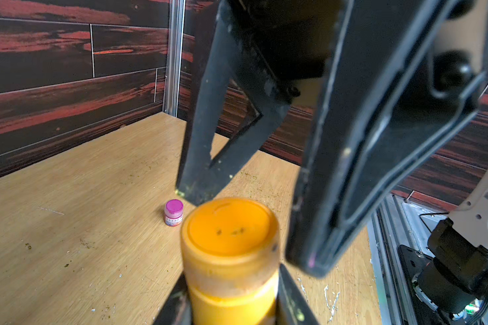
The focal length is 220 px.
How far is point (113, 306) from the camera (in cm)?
28.3
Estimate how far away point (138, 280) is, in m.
0.316
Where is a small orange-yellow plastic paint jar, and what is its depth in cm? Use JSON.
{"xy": [230, 232], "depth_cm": 7.1}
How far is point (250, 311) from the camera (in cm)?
6.8
